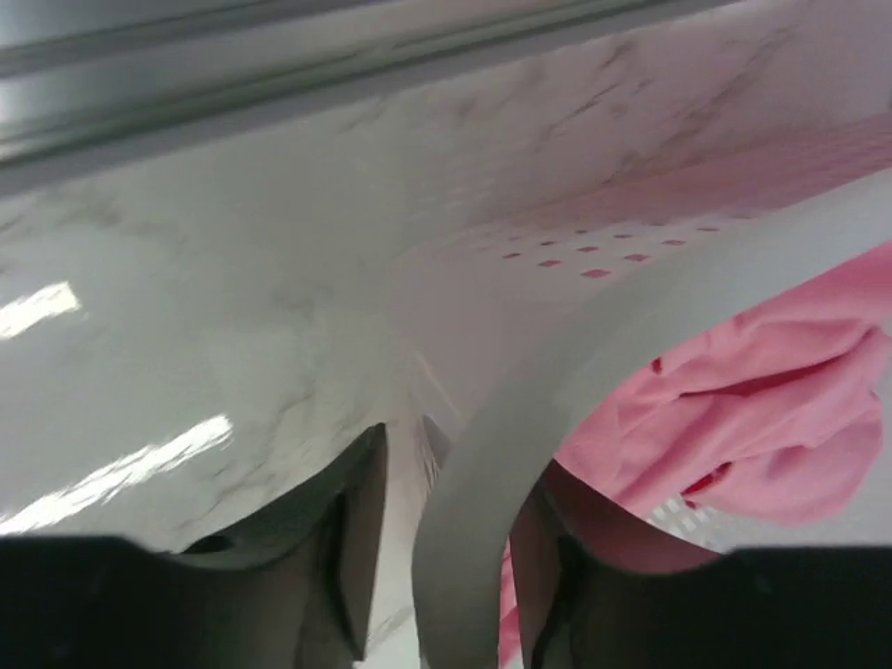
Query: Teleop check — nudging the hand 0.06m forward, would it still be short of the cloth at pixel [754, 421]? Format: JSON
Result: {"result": false}
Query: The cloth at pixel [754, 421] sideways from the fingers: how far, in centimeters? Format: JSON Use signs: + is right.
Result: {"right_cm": 12.7}
